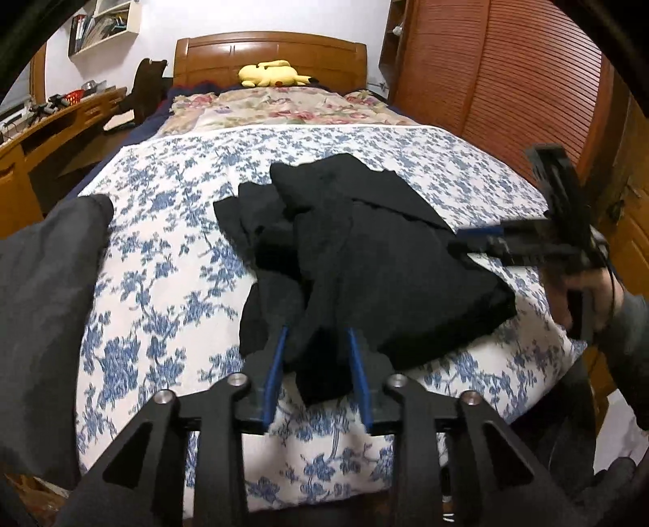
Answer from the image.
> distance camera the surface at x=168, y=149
around 518 millimetres
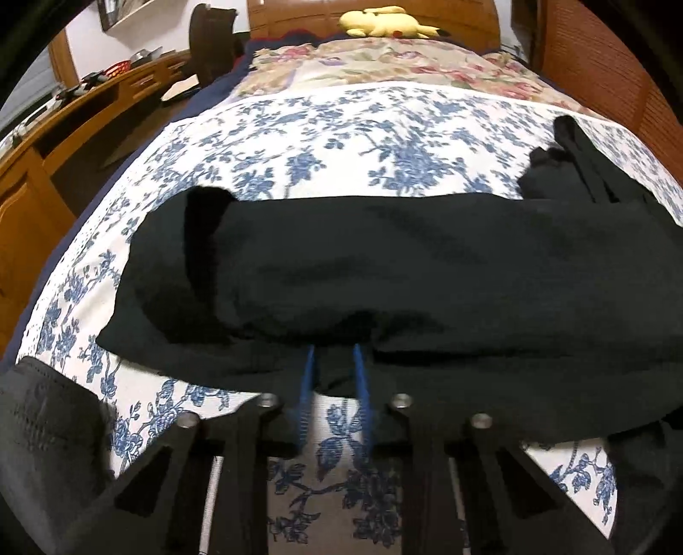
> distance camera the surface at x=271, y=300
around 117 millimetres
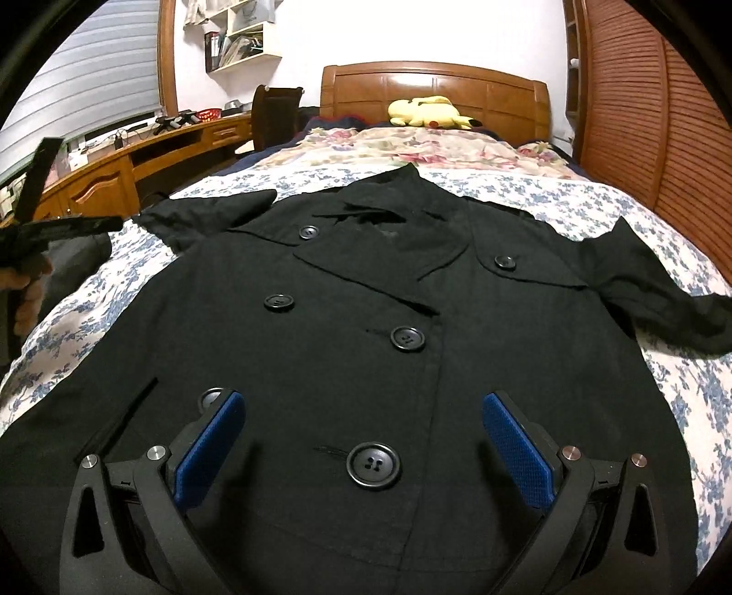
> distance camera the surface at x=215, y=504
around 102 millimetres
